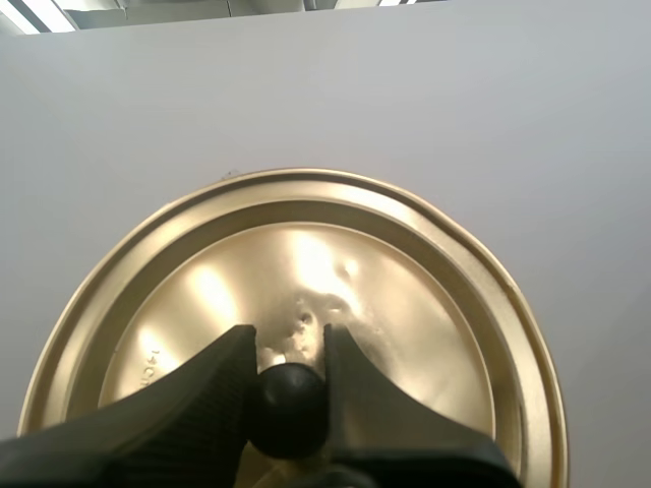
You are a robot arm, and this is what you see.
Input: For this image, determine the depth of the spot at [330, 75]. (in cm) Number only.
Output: 36.2
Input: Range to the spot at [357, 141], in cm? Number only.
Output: 37.6
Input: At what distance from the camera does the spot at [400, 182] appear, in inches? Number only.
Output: 15.2
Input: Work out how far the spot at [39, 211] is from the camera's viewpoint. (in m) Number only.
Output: 0.323
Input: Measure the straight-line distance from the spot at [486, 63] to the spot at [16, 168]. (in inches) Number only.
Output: 17.1
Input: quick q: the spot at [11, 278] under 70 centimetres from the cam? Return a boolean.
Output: True
